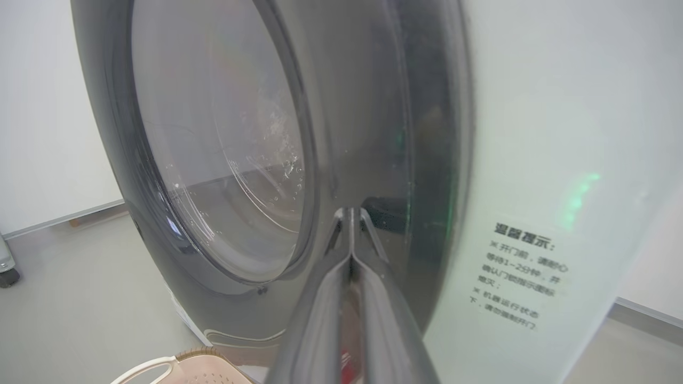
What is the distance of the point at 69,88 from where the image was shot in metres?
0.754

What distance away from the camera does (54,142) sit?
75.1cm

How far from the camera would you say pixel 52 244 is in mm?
876

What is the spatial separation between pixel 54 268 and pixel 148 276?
34.8cm

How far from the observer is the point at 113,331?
23.24 inches

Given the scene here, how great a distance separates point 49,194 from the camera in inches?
29.97

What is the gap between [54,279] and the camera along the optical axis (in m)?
0.747

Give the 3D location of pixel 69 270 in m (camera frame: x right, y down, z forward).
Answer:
(-0.858, 0.179, 0.787)

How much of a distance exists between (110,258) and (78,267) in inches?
3.44

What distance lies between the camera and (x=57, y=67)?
2.364ft

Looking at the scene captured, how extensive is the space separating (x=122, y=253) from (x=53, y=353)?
16.01 inches

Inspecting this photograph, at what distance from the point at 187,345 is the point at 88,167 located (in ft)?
2.365

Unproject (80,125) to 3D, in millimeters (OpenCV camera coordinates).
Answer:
(-832, -282, 796)

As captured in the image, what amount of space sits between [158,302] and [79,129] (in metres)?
0.626

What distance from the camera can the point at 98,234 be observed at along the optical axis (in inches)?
38.41

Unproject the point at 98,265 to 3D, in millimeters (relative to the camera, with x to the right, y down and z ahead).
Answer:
(-784, 166, 818)

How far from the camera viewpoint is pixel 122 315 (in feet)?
2.078
